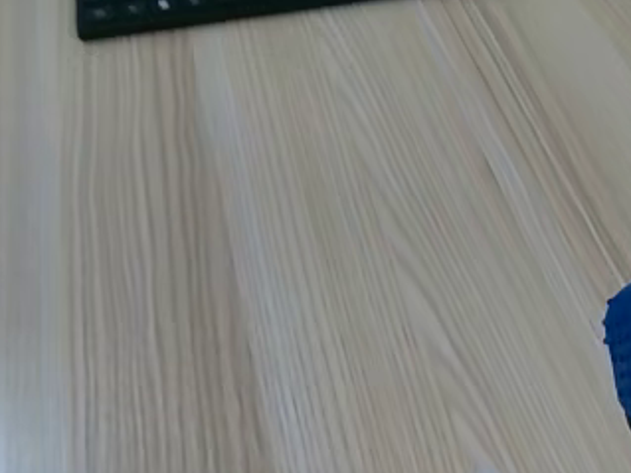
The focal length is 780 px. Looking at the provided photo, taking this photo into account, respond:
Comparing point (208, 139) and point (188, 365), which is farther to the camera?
point (208, 139)

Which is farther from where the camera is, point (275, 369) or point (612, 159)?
point (612, 159)

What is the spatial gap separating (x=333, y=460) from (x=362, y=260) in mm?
104

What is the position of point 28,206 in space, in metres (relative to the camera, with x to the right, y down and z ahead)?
(-0.150, -0.015, 0.417)

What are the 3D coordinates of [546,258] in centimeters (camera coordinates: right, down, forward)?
(11.2, 1.1, 36.9)

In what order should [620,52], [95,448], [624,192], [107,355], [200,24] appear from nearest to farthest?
[95,448], [107,355], [624,192], [620,52], [200,24]

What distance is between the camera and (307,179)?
41.5 centimetres

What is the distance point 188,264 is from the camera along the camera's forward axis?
38.5 centimetres

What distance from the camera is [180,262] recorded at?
0.39 meters

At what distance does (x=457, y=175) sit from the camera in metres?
0.41

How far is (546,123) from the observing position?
429mm

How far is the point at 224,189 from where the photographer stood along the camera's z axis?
41.5 cm

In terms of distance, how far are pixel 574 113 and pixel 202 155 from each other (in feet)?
0.68

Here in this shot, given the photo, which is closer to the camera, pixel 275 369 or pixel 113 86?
pixel 275 369

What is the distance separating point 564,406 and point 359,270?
115 mm

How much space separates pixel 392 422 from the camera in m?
0.32

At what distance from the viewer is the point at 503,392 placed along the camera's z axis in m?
0.33

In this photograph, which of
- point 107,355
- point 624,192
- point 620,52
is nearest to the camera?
point 107,355

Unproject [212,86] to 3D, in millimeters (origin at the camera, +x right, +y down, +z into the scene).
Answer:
(-60, -88, 469)

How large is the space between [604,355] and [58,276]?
0.856 feet

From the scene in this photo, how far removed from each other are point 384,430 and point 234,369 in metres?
0.07

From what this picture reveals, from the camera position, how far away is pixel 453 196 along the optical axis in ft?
1.31

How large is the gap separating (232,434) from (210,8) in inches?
11.38
